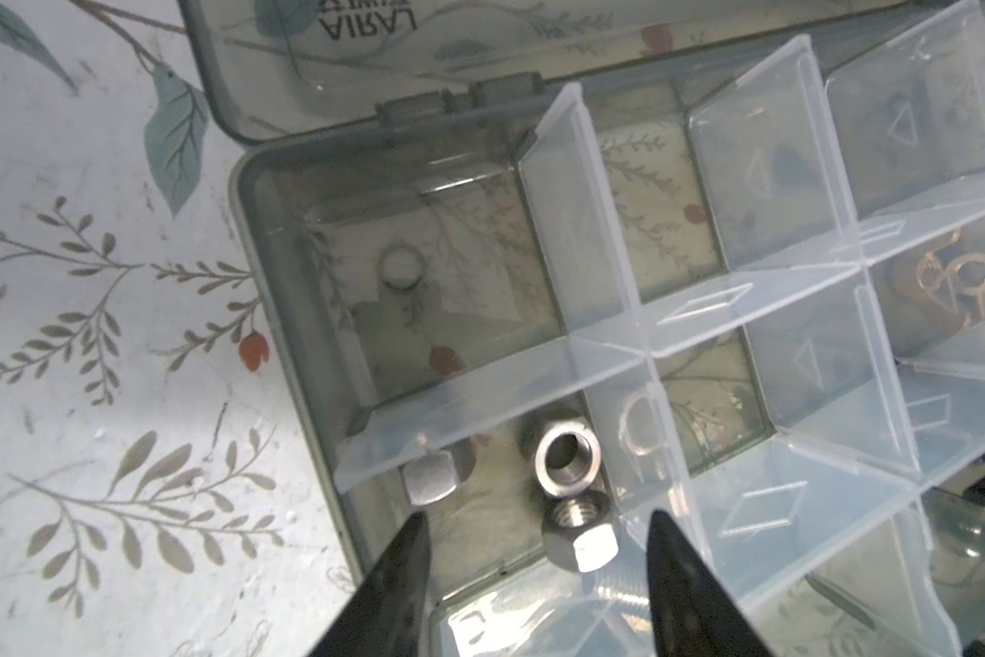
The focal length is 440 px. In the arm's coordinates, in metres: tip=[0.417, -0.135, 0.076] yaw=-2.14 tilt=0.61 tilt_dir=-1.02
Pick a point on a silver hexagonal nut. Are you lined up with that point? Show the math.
Silver hexagonal nut: pixel (577, 529)
Going straight down, the gripper lands at: (488, 458)
Error right in the picture ≈ 0.024 m
Error up in the picture ≈ -0.017 m
Picture right, in the arm's axes = (cos(yaw), sin(yaw)) = (cos(-2.14), sin(-2.14)) = (-0.539, -0.842)
Picture up, in the arm's axes = (-sin(yaw), cos(yaw)) = (0.842, -0.539)
Move = error right × picture right + error up × picture up = 0.024 × (-0.539, -0.842) + (-0.017) × (0.842, -0.539) = (-0.027, -0.011) m
Target = tip + move = (0.417, -0.135) + (-0.027, -0.011) = (0.390, -0.146) m
Length of the move = √((-0.027)² + (-0.011)²) = 0.029 m
Lined up (within 0.02 m)? 0.029 ≥ 0.02, so no
